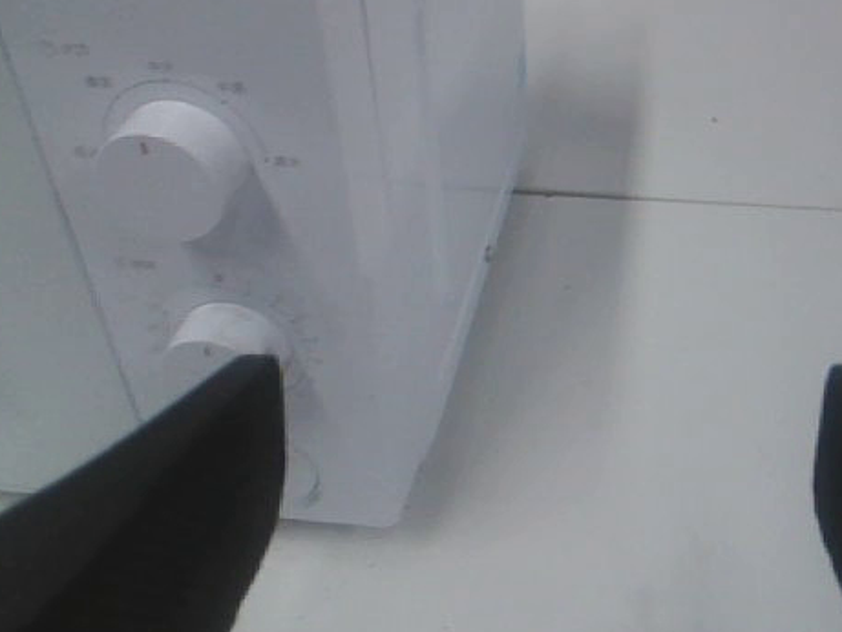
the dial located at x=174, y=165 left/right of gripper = left
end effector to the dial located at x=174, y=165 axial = 14.3 cm
